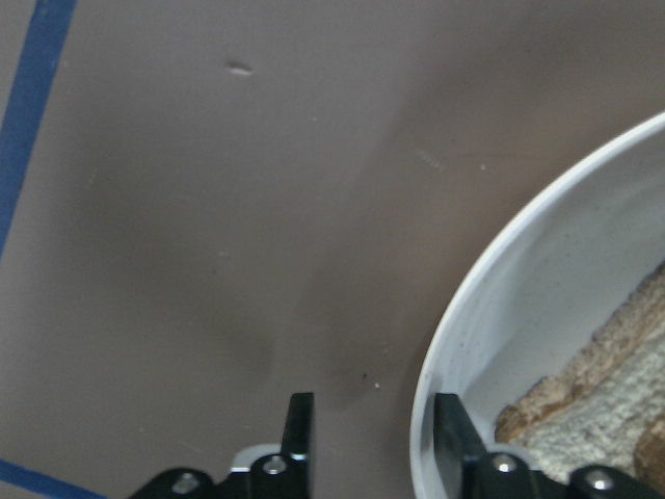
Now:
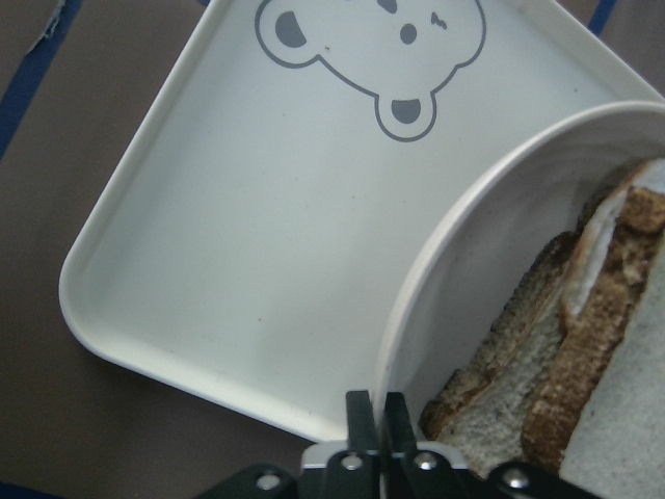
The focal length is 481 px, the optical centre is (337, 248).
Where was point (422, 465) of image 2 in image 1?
on the gripper
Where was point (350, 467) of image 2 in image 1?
on the gripper
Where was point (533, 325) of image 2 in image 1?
moved
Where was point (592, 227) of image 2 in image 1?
out of view
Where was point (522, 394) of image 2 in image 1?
moved
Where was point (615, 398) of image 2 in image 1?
out of view
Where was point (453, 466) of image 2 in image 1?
on the gripper
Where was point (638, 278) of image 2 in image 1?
out of view
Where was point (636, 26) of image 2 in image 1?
out of view
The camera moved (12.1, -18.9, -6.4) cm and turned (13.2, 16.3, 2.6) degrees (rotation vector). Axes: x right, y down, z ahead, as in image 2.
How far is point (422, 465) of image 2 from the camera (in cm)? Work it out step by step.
Same point in image 1: it moves with the camera, so can't triangulate
Depth by eye ≈ 11.2 cm
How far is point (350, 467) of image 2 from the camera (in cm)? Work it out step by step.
Same point in image 1: it moves with the camera, so can't triangulate
Depth by eye ≈ 11.1 cm
